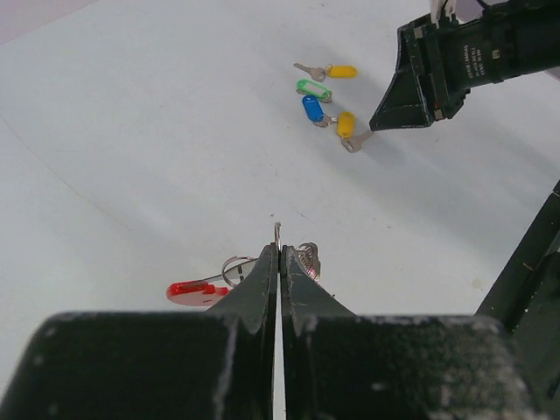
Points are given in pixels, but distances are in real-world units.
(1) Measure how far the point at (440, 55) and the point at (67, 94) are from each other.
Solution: Roughly 46.0cm.
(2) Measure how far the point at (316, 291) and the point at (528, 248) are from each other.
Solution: Roughly 46.3cm.
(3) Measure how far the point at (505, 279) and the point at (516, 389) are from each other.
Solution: Roughly 46.5cm.
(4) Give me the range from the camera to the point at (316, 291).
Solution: The depth is 9.4cm.
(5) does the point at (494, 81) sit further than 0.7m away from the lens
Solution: Nope
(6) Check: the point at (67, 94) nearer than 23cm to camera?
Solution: Nope
